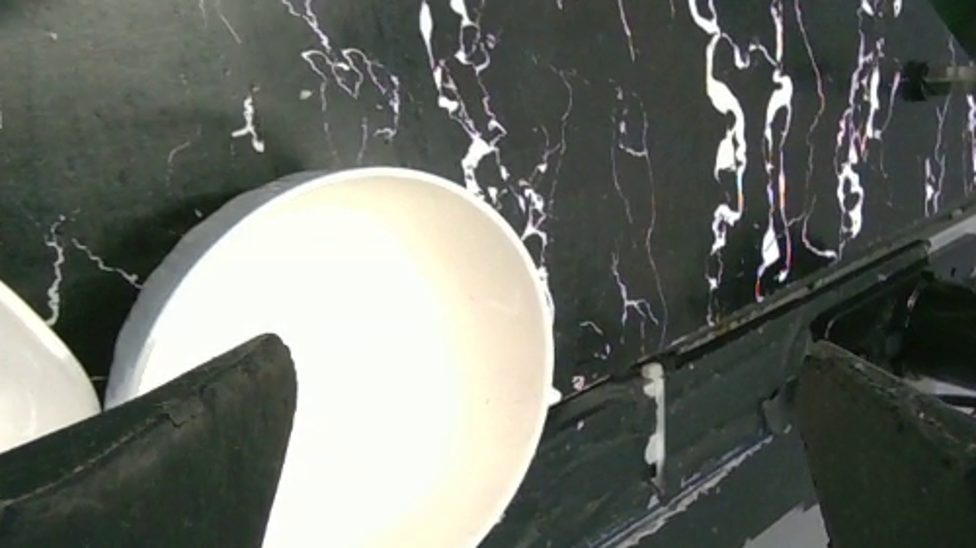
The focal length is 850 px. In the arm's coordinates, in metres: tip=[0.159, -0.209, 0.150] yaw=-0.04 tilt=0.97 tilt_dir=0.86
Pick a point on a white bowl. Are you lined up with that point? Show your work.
White bowl: at (367, 264)
Going straight down, the gripper lands at: (264, 261)
Gap right in the picture ~ 0.025 m
Gap up in the picture ~ -0.003 m
Picture right, in the arm's axes = (cos(yaw), sin(yaw)) = (cos(-0.04), sin(-0.04)) = (0.999, -0.040)
Picture up, in the arm's axes = (-sin(yaw), cos(yaw)) = (0.040, 0.999)
Move = gap right * picture right + gap up * picture up = 0.025 * (0.999, -0.040) + (-0.003) * (0.040, 0.999) = (0.025, -0.004) m
Goal = tip + move = (0.159, -0.209) + (0.025, -0.004) = (0.184, -0.213) m
Distance to move = sqrt(0.025**2 + (-0.004)**2) = 0.025 m
Lined up (within 0.02 m)? 0.025 >= 0.02, so no
